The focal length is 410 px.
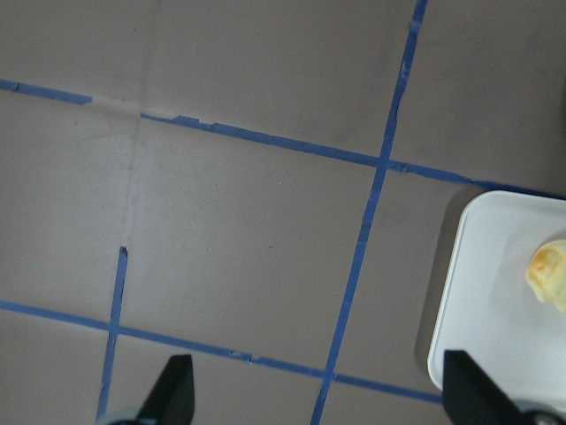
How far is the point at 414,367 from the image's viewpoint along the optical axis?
1.480 ft

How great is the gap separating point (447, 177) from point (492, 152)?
48 millimetres

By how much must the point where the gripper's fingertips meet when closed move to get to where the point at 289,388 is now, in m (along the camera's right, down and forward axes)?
(-0.006, 0.140, 0.302)

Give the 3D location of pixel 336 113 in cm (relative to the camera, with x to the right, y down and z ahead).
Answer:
(5.1, -9.8, 40.8)

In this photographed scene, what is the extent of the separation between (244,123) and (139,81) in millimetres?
113

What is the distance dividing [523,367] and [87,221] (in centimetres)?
49.6

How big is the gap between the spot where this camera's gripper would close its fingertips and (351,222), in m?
0.276

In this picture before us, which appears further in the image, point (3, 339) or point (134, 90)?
point (3, 339)

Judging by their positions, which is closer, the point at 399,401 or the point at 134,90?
the point at 134,90

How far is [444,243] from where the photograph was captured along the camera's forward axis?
1.396 feet

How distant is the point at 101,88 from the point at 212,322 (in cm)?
27.1

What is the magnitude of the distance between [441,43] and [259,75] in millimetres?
177

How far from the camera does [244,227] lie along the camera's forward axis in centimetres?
43.2

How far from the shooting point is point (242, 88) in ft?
1.336

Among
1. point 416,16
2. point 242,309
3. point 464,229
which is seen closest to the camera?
point 416,16

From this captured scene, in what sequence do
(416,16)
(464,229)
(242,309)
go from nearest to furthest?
(416,16) < (464,229) < (242,309)

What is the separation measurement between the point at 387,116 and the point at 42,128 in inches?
13.90

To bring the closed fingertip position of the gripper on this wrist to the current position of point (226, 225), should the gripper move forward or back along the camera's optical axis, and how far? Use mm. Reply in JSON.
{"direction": "forward", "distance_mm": 273}

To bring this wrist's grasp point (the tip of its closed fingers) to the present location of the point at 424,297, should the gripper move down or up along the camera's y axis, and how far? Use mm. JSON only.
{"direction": "down", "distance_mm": 33}

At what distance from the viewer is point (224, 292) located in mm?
446

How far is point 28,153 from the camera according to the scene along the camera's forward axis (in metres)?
0.430

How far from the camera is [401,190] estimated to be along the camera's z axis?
1.372ft

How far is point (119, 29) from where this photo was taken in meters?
0.402

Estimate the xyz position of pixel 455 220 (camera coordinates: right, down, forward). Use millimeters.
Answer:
(175, 9, 421)

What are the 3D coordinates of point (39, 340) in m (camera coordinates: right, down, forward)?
(-0.280, 0.146, 0.468)

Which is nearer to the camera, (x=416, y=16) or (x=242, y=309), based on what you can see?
(x=416, y=16)

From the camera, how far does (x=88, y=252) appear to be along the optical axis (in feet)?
1.463
